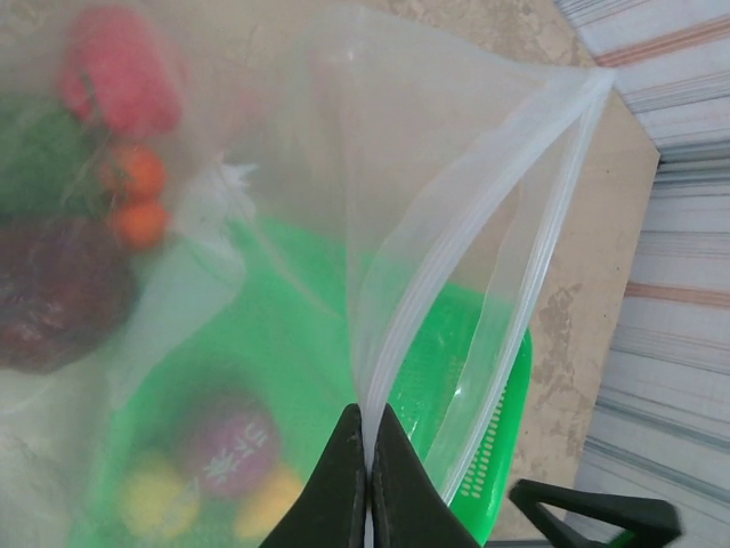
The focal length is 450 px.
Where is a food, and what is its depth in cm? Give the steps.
Position in the image: (66, 280)
Edge pixels: (68, 218), (68, 363)
Span in the image = 363 - 218 = 145 px
True span ≈ 9.7 cm
Distance = focal length × true span / span in the image = 450 × 9.7 / 145 = 30.1 cm
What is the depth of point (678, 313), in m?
0.768
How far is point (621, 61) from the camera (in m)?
0.675
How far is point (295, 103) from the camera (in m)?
0.381
